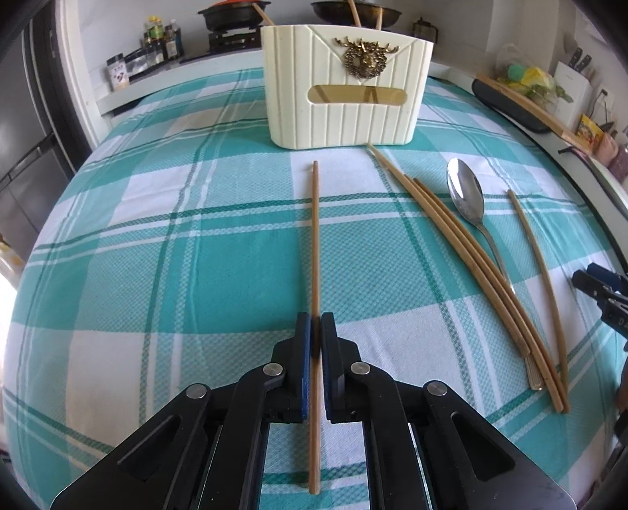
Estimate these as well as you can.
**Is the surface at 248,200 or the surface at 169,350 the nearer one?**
the surface at 169,350

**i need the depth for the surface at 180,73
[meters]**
~0.421 m

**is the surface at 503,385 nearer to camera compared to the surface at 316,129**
yes

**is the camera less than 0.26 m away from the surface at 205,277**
yes

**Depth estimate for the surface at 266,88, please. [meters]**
~0.188 m

